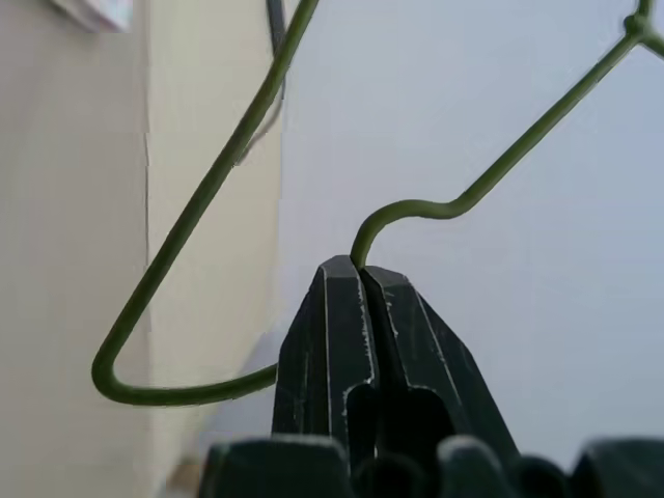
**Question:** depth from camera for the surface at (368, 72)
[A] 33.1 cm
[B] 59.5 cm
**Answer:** B

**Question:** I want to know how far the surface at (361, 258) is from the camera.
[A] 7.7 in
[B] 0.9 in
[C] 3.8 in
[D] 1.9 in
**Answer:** C

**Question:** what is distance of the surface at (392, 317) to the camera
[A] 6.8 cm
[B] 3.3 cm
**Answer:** A

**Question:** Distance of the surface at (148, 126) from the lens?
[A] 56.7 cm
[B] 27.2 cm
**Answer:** B

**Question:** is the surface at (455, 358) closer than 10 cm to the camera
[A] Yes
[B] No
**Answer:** A

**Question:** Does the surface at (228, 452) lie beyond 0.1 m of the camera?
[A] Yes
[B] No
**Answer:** B

